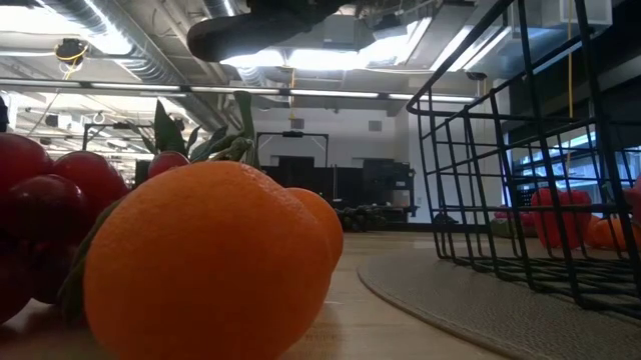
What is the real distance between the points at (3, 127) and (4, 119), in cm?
1.1
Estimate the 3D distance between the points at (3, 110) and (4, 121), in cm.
1.5
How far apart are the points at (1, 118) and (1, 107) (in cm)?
1.4
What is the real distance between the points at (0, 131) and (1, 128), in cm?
0.4
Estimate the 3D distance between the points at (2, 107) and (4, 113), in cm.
0.7
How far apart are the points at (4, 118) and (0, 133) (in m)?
0.02
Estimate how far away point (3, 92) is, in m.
0.40
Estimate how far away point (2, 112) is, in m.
0.40
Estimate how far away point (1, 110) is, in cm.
39.7
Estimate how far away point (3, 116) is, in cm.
39.8
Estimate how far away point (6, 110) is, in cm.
40.3
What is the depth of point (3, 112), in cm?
39.9
